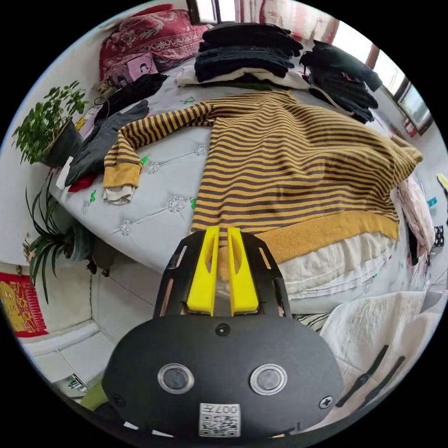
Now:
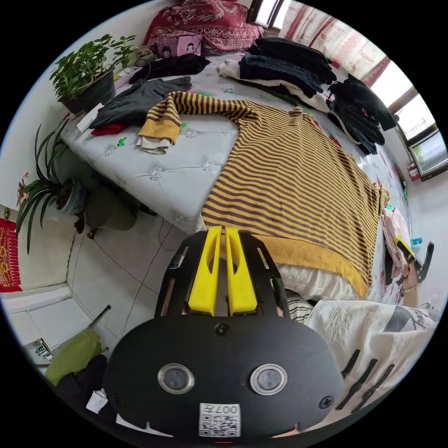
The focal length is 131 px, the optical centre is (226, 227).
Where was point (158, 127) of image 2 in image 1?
[116, 174]
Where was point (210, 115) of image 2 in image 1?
[171, 134]
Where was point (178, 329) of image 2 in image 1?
on the gripper
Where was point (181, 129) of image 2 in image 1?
[141, 165]
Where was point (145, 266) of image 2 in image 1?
hidden
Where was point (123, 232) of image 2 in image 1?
[135, 264]
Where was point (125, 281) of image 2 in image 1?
[147, 310]
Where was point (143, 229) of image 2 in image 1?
hidden
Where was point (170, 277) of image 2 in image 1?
on the gripper
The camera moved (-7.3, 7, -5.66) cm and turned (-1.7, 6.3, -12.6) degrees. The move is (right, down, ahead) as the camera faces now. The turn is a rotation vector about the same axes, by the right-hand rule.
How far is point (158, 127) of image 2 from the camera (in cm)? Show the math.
Match in image 1: (116, 174)
Lens distortion: too large to triangulate
Estimated depth ≈ 25.5 cm
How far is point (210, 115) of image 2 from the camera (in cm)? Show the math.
Match in image 1: (171, 134)
Lens distortion: too large to triangulate
Estimated depth ≈ 32.5 cm
